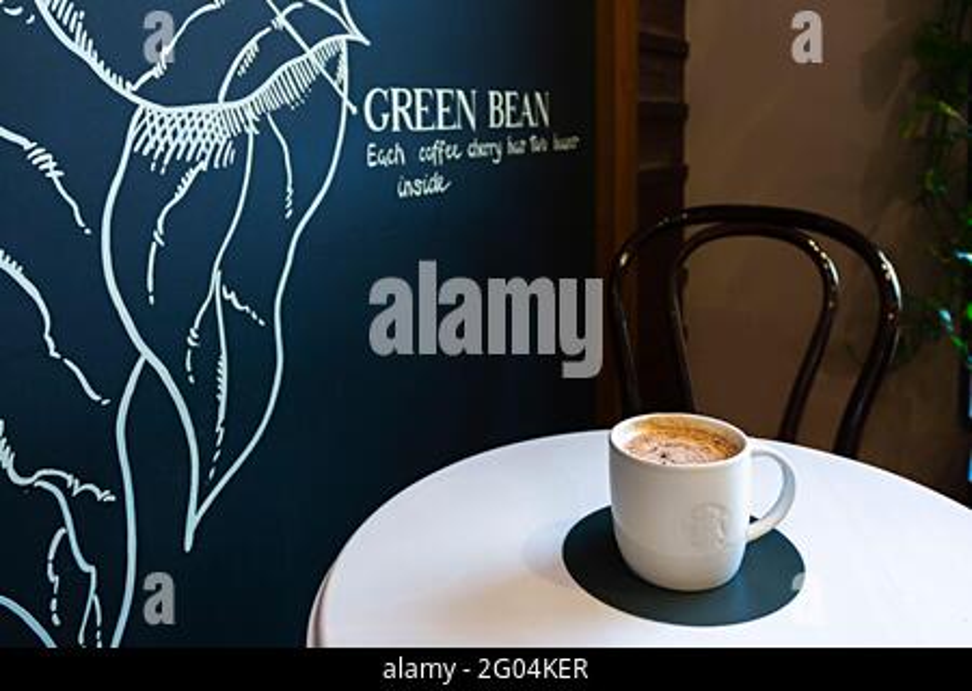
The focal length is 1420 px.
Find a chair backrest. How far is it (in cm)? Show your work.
Position in the image: (826, 268)
Edge pixels: (612, 266), (897, 337)
Size in pixels = sqrt((897 - 612)**2 + (337 - 266)**2) = 294 px
True size ~ 31.0 cm
Distance from the camera = focal length * true size / size in pixels = 1420 * 31.0 / 294 = 149.7 cm
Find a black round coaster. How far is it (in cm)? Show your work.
Position in the image: (681, 607)
Edge pixels: (567, 566), (798, 592)
Size in pixels = sqrt((798 - 567)**2 + (592 - 566)**2) = 232 px
True size ~ 15.8 cm
Distance from the camera = focal length * true size / size in pixels = 1420 * 15.8 / 232 = 96.7 cm
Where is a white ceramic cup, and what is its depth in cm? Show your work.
Position in the image: (690, 508)
Edge pixels: (612, 512), (793, 497)
Size in pixels = sqrt((793 - 612)**2 + (512 - 497)**2) = 182 px
True size ~ 11.9 cm
Distance from the camera = focal length * true size / size in pixels = 1420 * 11.9 / 182 = 92.8 cm
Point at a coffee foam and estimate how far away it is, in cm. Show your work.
Position in the image: (679, 443)
Edge pixels: (625, 441), (741, 450)
Size in pixels = sqrt((741 - 625)**2 + (450 - 441)**2) = 116 px
True size ~ 8.1 cm
Distance from the camera = focal length * true size / size in pixels = 1420 * 8.1 / 116 = 99.2 cm
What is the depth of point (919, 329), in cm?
204.7
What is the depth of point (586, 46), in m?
1.927
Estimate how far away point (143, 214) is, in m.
1.241
